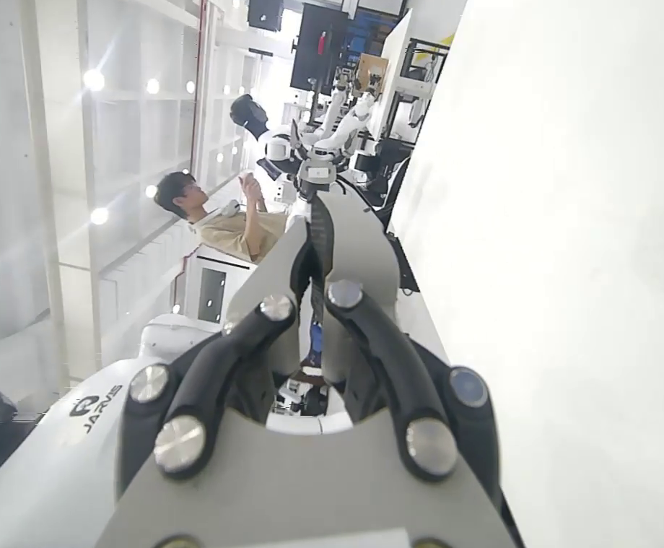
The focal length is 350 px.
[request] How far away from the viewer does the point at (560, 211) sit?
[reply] 270 millimeters, roughly.
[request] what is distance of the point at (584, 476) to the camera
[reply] That's 220 millimeters.
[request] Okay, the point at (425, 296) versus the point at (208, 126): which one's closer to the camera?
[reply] The nearer one is the point at (425, 296).
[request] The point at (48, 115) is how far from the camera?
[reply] It's about 2884 millimeters away.
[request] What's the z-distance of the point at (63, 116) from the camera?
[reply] Around 2902 millimeters.
